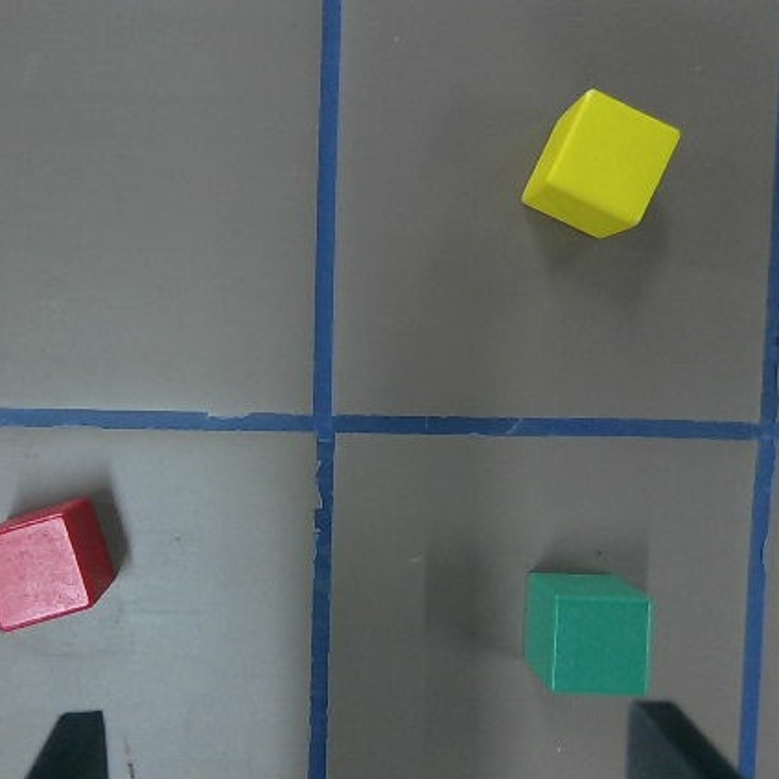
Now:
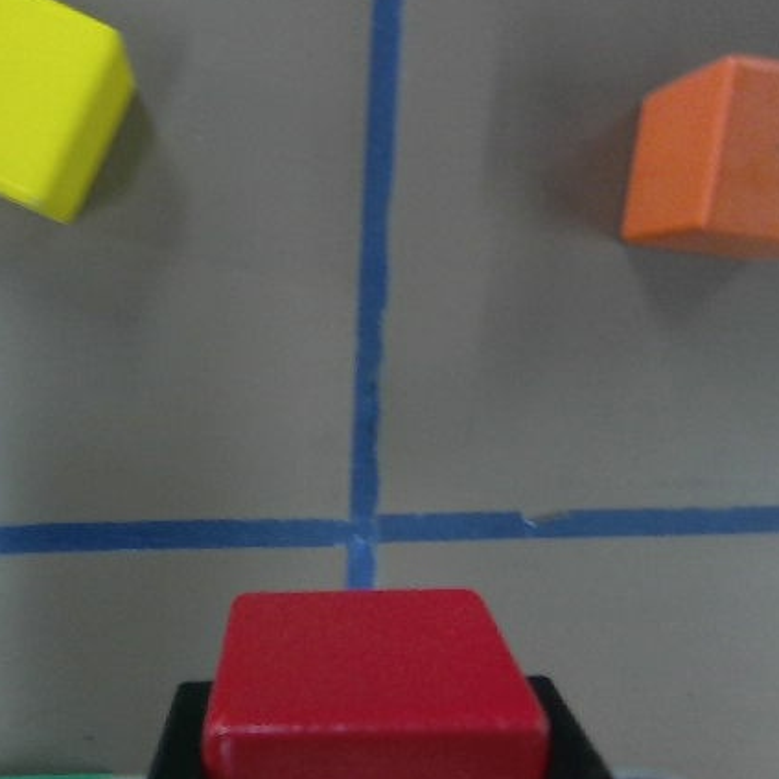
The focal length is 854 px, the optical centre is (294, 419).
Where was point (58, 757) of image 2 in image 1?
[576, 566]
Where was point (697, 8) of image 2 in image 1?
out of view
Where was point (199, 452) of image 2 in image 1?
[670, 378]
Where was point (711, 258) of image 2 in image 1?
out of view
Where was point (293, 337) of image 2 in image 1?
[729, 309]
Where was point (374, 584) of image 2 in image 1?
[773, 465]
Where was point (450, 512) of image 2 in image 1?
out of view
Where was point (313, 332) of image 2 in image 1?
[741, 306]
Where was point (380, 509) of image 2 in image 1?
out of view
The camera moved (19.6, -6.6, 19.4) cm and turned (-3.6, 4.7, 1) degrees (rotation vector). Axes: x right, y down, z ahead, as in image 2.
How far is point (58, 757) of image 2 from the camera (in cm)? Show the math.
Match in image 1: (576, 566)
Lens distortion: small
With the camera's turn undone = (576, 566) rotated by (3.6, -4.7, -1) degrees = (500, 504)
Disparity in x = 500 − 58 = 442 px
Pixels from centre = 500 − 294 = 206 px
Depth = (focal length × move right − pixels from centre × move ahead) / disparity = (854 × 19.6 − 206 × 19.4) / 442 = (16738.4 − 3996.4) / 442 = 12742 / 442 = 28.8 cm
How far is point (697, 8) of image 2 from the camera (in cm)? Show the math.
Match in image 1: out of view, so can't triangulate
Estimated depth ≈ 28.0 cm
